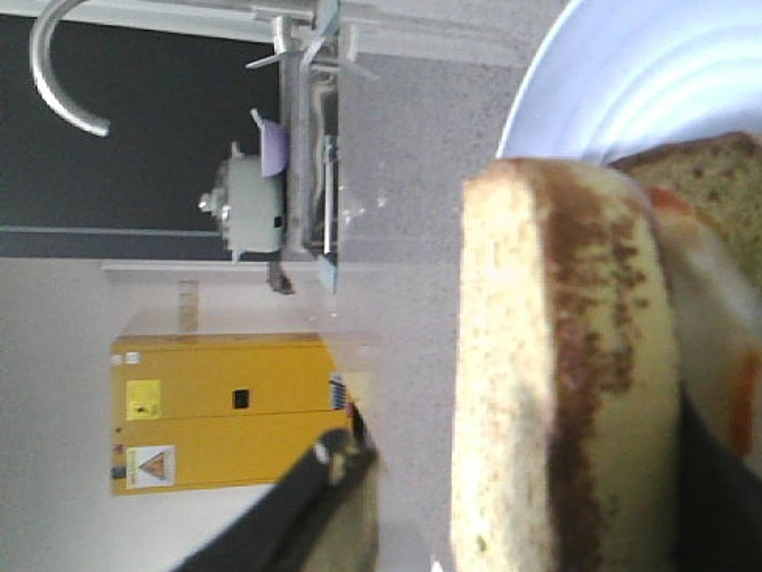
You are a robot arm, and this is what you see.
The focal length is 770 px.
How much do I need to move up or down, in my own frame, to center the gripper on the plain greenish-tan bread near column 566, row 418?
Answer: Up 2 centimeters.
How far back from the lens is the plain greenish-tan bread near column 566, row 418?
Options: 16 centimeters | 10 centimeters | 25 centimeters
Answer: 10 centimeters
